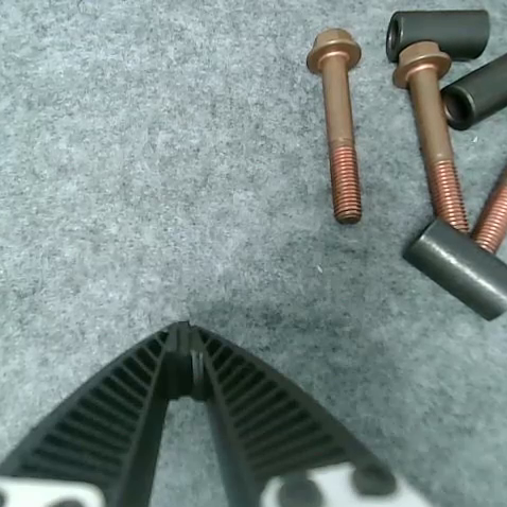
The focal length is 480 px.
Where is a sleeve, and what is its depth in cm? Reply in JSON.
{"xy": [464, 267], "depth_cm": 15.2}
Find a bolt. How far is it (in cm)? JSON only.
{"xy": [335, 127], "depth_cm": 17.6}
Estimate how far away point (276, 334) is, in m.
0.161
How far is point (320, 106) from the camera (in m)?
0.191
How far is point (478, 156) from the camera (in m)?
0.182
